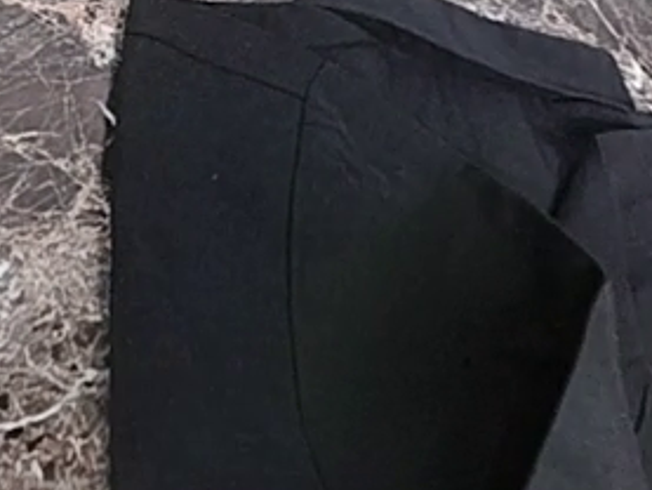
> I need the actual distance from the surface at (x=161, y=484) to the surface at (x=624, y=319), not the on-screen one.
19.4 centimeters
> distance camera the surface at (x=161, y=484)
20.8 centimeters
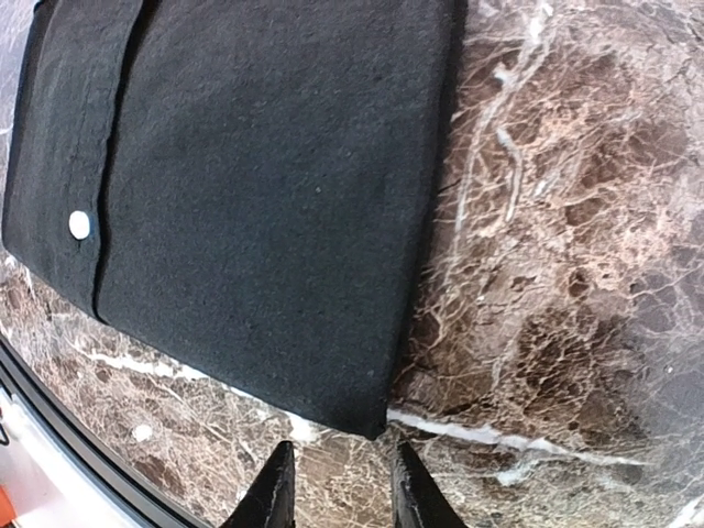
> I need the actual distance from the surface at (x=573, y=179) to the surface at (x=204, y=187), not the on-screen one.
11.2 centimeters
> distance camera the surface at (x=589, y=102)
8.3 centimeters
